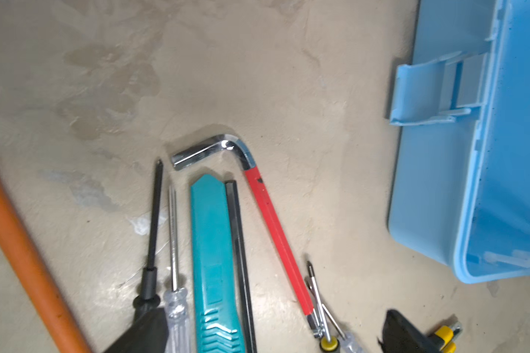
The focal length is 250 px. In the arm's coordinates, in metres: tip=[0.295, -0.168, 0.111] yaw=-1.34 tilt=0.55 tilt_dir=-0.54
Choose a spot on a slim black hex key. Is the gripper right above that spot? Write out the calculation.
Slim black hex key: at (242, 275)
Going straight down, the gripper lands at: (221, 251)
Offset right in the image ≈ 0.017 m
Offset up in the image ≈ -0.021 m
Image right, in the arm's axes = (cos(yaw), sin(yaw)) = (cos(-1.34), sin(-1.34)) = (0.229, -0.973)
Image up, in the arm's axes = (-sin(yaw), cos(yaw)) = (0.973, 0.229)
Move = offset right × image right + offset up × image up = 0.017 × (0.229, -0.973) + (-0.021) × (0.973, 0.229) = (-0.017, -0.021) m
Target = tip + move = (0.295, -0.168) + (-0.017, -0.021) = (0.278, -0.189) m
Length of the move = √((-0.017)² + (-0.021)²) = 0.027 m
Lined up (within 0.02 m)? 0.027 ≥ 0.02, so no
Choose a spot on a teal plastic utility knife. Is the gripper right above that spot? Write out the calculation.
Teal plastic utility knife: at (215, 275)
Going straight down, the gripper lands at: (221, 251)
Offset right in the image ≈ -0.005 m
Offset up in the image ≈ -0.015 m
Image right, in the arm's axes = (cos(yaw), sin(yaw)) = (cos(-1.34), sin(-1.34)) = (0.229, -0.973)
Image up, in the arm's axes = (-sin(yaw), cos(yaw)) = (0.973, 0.229)
Move = offset right × image right + offset up × image up = -0.005 × (0.229, -0.973) + (-0.015) × (0.973, 0.229) = (-0.016, 0.001) m
Target = tip + move = (0.295, -0.168) + (-0.016, 0.001) = (0.279, -0.167) m
Length of the move = √((-0.016)² + 0.001²) = 0.016 m
Lined up (within 0.02 m)? 0.016 < 0.02, so yes
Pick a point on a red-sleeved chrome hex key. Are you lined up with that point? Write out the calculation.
Red-sleeved chrome hex key: at (269, 218)
Going straight down, the gripper lands at: (221, 251)
Offset right in the image ≈ 0.036 m
Offset up in the image ≈ 0.019 m
Image right, in the arm's axes = (cos(yaw), sin(yaw)) = (cos(-1.34), sin(-1.34)) = (0.229, -0.973)
Image up, in the arm's axes = (-sin(yaw), cos(yaw)) = (0.973, 0.229)
Move = offset right × image right + offset up × image up = 0.036 × (0.229, -0.973) + 0.019 × (0.973, 0.229) = (0.027, -0.031) m
Target = tip + move = (0.295, -0.168) + (0.027, -0.031) = (0.322, -0.199) m
Length of the move = √(0.027² + (-0.031)²) = 0.041 m
Lined up (within 0.02 m)? 0.041 ≥ 0.02, so no
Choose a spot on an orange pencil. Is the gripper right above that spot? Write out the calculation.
Orange pencil: at (8, 237)
Going straight down, the gripper lands at: (221, 251)
Offset right in the image ≈ -0.111 m
Offset up in the image ≈ 0.021 m
Image right, in the arm's axes = (cos(yaw), sin(yaw)) = (cos(-1.34), sin(-1.34)) = (0.229, -0.973)
Image up, in the arm's axes = (-sin(yaw), cos(yaw)) = (0.973, 0.229)
Move = offset right × image right + offset up × image up = -0.111 × (0.229, -0.973) + 0.021 × (0.973, 0.229) = (-0.005, 0.113) m
Target = tip + move = (0.295, -0.168) + (-0.005, 0.113) = (0.290, -0.055) m
Length of the move = √((-0.005)² + 0.113²) = 0.113 m
Lined up (within 0.02 m)? 0.113 ≥ 0.02, so no
